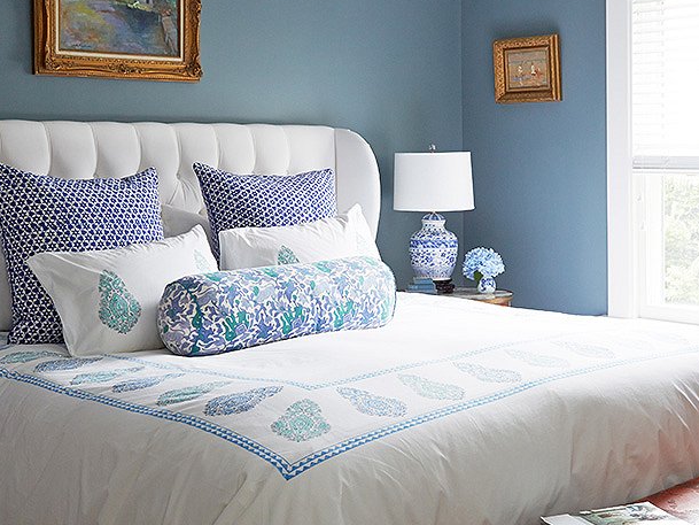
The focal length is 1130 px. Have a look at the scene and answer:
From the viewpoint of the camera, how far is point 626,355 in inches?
124

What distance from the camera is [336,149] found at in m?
5.03

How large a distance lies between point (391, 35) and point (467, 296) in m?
1.32

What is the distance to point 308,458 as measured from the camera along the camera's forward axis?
2.27 meters

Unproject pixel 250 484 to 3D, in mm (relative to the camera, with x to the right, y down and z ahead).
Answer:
(-194, 437, 2220)

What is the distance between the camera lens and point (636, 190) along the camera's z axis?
5082 mm

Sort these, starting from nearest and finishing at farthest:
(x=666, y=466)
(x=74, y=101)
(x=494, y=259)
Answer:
1. (x=666, y=466)
2. (x=74, y=101)
3. (x=494, y=259)

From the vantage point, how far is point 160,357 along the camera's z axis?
326 centimetres

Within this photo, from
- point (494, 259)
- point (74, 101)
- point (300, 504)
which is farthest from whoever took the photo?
point (494, 259)

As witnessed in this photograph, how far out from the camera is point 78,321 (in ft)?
11.0

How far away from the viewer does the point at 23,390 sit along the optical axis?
3.01 m

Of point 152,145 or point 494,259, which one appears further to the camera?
point 494,259

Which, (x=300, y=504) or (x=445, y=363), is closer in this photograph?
(x=300, y=504)

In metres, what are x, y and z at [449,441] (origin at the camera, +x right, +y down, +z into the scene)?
(0.22, 0.40, 2.47)

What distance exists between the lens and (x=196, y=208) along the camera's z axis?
4474 millimetres

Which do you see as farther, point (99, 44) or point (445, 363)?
point (99, 44)

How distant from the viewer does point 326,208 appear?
4.44 metres

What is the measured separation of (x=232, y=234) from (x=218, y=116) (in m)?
1.00

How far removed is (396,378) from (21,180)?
1539mm

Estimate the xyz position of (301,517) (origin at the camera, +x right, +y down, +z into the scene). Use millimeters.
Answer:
(-93, 492, 2168)

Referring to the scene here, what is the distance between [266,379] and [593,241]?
2.75 m

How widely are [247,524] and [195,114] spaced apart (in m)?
2.81

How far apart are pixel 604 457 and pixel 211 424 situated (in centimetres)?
100
